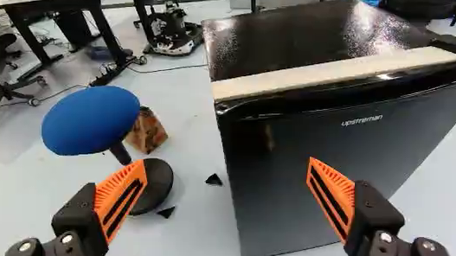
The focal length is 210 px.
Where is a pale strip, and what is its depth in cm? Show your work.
Location: (279, 80)
Edge pixels: (213, 92), (450, 52)
Size in the image = √((450 − 213)² + (92 − 52)²) = 240 px
Real size ≈ 40.4 cm
Depth = focal length × real size / size in the image = 210 × 40.4 / 240 = 35.4 cm
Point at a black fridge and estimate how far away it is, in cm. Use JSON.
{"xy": [373, 124], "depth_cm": 34.1}
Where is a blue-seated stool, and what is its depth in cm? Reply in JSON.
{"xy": [90, 121], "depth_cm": 62.4}
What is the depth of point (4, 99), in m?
2.004
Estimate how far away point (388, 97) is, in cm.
30.7
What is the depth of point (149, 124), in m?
1.160
